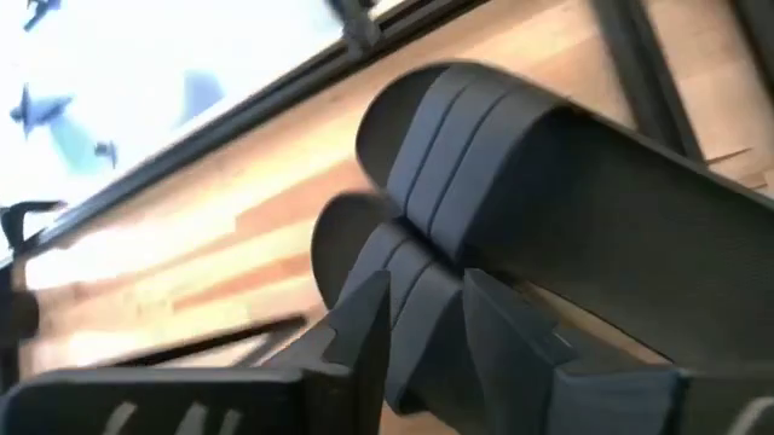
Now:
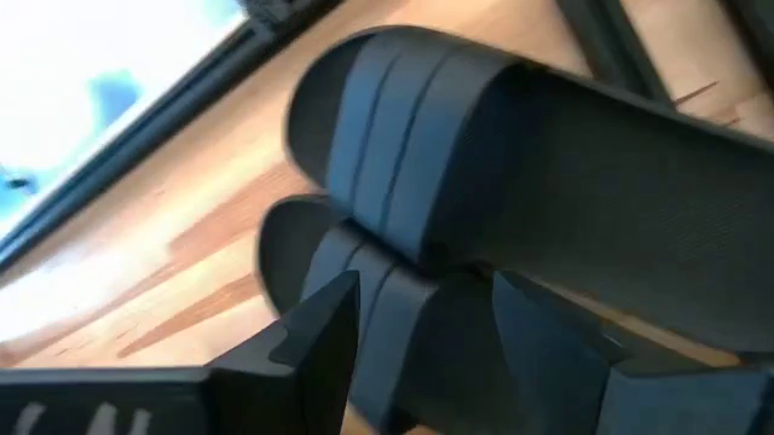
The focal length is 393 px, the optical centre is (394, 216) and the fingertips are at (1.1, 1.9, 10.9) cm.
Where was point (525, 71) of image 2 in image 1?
[572, 114]
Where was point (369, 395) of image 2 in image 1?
[393, 378]
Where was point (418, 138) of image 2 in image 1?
[471, 155]
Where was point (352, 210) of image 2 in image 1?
[405, 210]
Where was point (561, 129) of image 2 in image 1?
[597, 167]
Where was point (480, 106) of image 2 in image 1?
[527, 138]
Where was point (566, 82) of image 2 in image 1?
[607, 128]
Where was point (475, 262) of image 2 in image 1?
[502, 272]
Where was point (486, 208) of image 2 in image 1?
[519, 225]
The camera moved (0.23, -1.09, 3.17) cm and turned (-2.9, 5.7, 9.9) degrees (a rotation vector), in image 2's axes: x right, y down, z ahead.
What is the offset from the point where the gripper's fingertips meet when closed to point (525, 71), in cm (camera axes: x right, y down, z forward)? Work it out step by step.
Match in image 1: (572, 114)
Lens distortion: small
With the camera's turn undone = (572, 114) rotated by (2.9, -5.7, -9.9) degrees = (508, 71)
Shift in x = 508 - 525 = -17 px
Pixels from centre = 508 - 394 = 114 px
Depth = (focal length * move right - pixels from centre * move ahead) / shift = (393 * 0.23 - 114 * 3.17) / (-17) = (90.39 - 361.38) / (-17) = -270.99 / (-17) = 15.9 cm
Right of the camera = (x - centre x) * depth / focal length = (525 - 394) * 15.9 / 393 = 5.3 cm
Down from the camera = (y - centre y) * depth / focal length = (71 - 216) * 15.9 / 393 = -5.9 cm
From the fingertips = (right, down, depth) - fingertips = (5.3, -5.9, 15.9) - (1.1, 1.9, 10.9) = (4.2, -7.8, 5.0) cm
If I closed now, would that point be between the fingertips? no
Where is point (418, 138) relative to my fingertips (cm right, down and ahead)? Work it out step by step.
Match in image 1: (471, 155)
Lens distortion: small, but the point shifts too little to triangulate reliably
Depth ≈ 15.6 cm
Right of the camera = (x - centre x) * depth / focal length = (418 - 394) * 15.6 / 393 = 1.0 cm
Down from the camera = (y - centre y) * depth / focal length = (138 - 216) * 15.6 / 393 = -3.1 cm
From the fingertips = (right, down, depth) - fingertips = (1.0, -3.1, 15.6) - (1.1, 1.9, 10.9) = (-0.1, -5.0, 4.7) cm
If I closed now, would that point be between the fingertips? no
